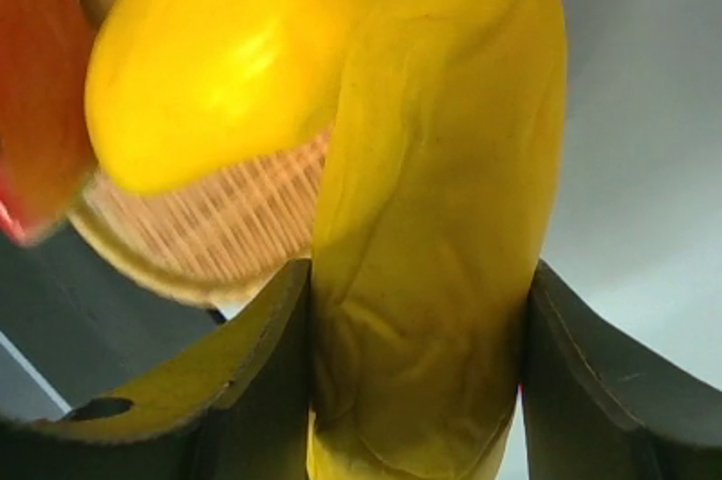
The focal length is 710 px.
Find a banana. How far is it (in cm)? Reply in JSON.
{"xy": [428, 222], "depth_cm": 11.6}
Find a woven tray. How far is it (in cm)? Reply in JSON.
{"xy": [222, 237], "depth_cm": 25.7}
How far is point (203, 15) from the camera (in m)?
0.171
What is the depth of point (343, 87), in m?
0.126
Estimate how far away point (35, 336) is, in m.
0.346
